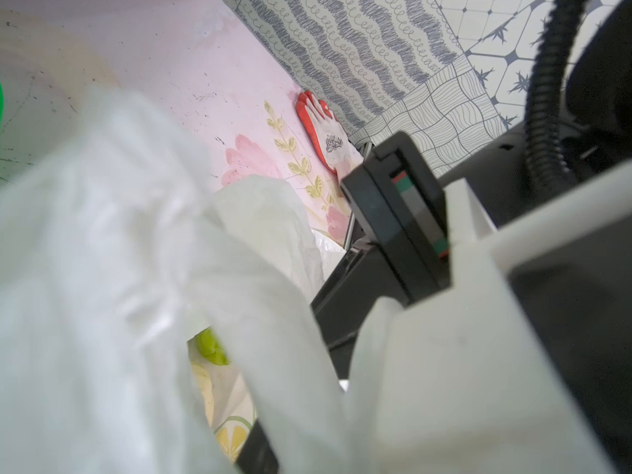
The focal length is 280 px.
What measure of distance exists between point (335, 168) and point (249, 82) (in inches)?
8.36

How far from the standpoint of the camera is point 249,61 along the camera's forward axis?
1.661 ft

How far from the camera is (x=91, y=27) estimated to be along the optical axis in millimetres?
338

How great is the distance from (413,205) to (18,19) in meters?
0.439

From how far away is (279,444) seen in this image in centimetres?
6.5

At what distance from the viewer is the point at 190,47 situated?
0.428 m

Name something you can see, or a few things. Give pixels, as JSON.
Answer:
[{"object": "yellow-green pear", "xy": [211, 349]}]

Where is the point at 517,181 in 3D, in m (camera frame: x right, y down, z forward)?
(0.078, -0.020, 0.108)

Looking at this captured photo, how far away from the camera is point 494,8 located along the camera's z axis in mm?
463

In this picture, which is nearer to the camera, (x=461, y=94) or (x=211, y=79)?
(x=211, y=79)

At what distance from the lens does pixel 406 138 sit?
97 millimetres

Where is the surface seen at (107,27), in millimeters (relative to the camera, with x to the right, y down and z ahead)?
(-260, -244, 351)

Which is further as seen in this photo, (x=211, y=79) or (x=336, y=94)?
(x=336, y=94)

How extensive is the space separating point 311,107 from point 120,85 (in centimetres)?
31.7

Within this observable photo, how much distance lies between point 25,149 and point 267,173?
0.275 metres

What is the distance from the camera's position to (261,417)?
0.071 metres

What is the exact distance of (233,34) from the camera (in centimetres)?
49.6

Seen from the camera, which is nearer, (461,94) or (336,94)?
(461,94)
